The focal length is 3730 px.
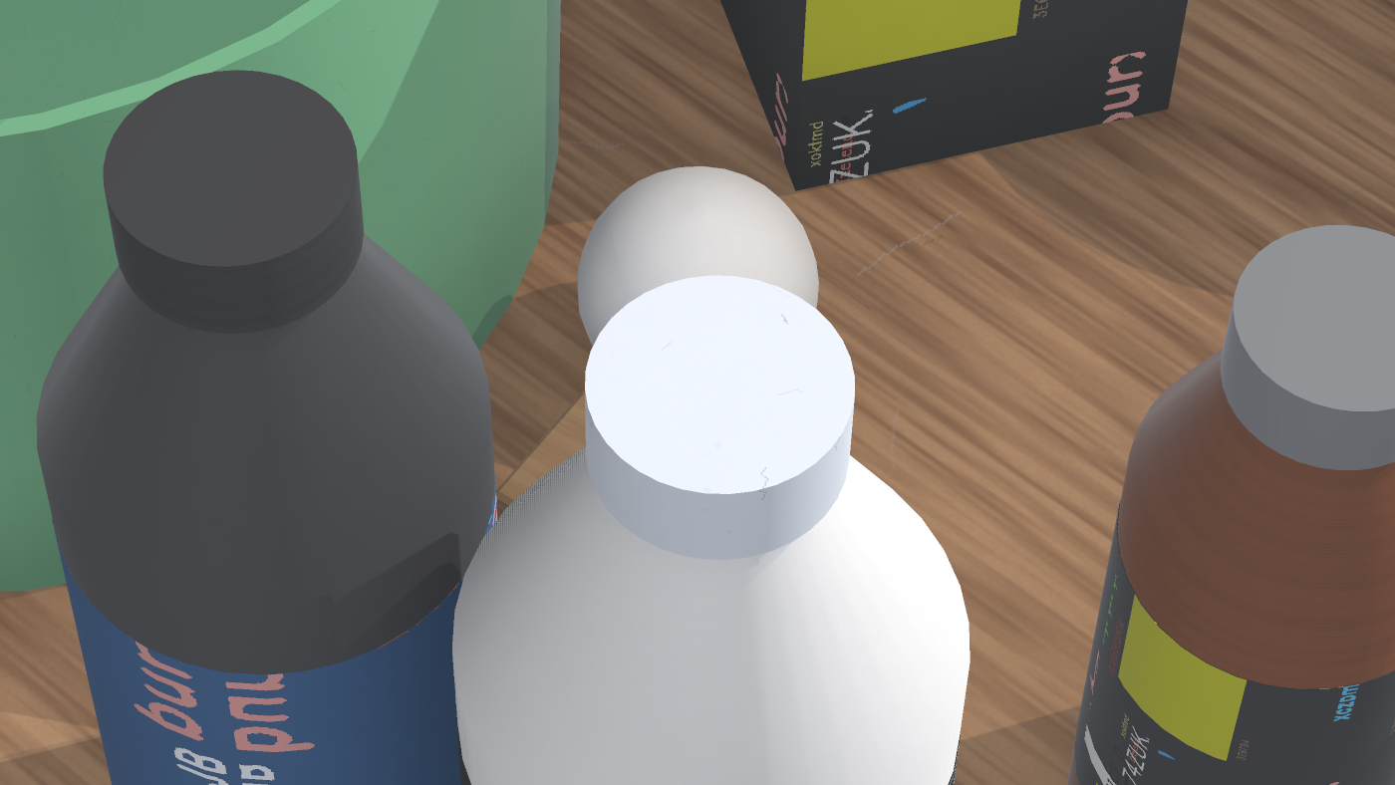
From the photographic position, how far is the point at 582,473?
0.435 metres

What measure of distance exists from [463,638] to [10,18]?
0.255 m

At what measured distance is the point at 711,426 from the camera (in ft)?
1.346

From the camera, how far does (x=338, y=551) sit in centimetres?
46.4

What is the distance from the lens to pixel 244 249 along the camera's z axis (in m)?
0.434

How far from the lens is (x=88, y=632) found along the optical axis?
19.46 inches

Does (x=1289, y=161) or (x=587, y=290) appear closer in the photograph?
(x=587, y=290)

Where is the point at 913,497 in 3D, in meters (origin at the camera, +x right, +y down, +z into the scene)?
(0.036, 0.017, 0.615)

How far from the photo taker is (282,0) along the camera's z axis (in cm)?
67.2

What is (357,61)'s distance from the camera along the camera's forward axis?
53.7 centimetres

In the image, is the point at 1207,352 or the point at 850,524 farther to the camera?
the point at 1207,352

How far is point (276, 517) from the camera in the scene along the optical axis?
1.507 ft

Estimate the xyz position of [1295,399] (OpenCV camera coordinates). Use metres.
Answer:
(0.076, 0.001, 0.471)

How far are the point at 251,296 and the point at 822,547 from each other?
73mm

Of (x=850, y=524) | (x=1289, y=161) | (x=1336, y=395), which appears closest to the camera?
(x=850, y=524)

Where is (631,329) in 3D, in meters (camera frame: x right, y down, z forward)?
(-0.007, -0.007, 0.418)

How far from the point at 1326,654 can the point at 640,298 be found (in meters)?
0.128

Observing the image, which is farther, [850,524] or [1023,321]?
[1023,321]

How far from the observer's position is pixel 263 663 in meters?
0.476

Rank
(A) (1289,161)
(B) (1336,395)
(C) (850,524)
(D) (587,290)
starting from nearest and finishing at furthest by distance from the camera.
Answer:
(C) (850,524) < (B) (1336,395) < (D) (587,290) < (A) (1289,161)

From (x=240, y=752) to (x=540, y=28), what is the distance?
0.154 m

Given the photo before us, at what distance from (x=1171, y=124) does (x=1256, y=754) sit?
0.568 feet
